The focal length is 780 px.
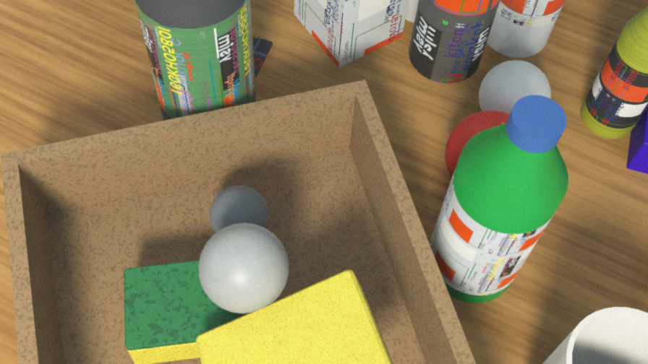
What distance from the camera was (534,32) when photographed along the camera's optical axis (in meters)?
0.659

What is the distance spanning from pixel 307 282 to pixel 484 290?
0.126 metres

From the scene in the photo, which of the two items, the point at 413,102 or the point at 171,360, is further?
the point at 413,102

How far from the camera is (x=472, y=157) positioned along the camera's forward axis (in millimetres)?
462

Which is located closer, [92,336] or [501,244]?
[501,244]

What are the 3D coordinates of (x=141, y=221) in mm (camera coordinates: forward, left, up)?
(586, 138, -30)

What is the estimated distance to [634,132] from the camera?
0.636 meters

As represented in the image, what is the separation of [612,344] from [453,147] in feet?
0.583

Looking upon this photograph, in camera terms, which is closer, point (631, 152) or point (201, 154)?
point (201, 154)

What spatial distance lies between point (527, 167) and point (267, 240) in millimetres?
160

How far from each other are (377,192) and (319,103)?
3.04 inches

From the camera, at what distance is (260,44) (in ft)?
2.235

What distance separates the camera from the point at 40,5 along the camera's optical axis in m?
0.696

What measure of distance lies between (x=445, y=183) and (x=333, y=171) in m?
0.090

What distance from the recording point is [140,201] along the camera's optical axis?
0.594m

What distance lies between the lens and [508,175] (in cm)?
44.2

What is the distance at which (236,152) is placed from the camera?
1.926 ft

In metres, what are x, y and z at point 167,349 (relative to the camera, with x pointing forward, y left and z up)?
(0.509, 0.102, -0.110)

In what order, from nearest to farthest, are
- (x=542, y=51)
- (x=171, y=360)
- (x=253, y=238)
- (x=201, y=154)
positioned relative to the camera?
(x=253, y=238)
(x=171, y=360)
(x=201, y=154)
(x=542, y=51)

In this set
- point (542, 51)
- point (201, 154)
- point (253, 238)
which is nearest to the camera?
point (253, 238)

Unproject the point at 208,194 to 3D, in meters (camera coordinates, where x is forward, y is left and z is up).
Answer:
(0.600, 0.089, -0.010)

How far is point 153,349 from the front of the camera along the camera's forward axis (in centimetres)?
50.6

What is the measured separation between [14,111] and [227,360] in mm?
305
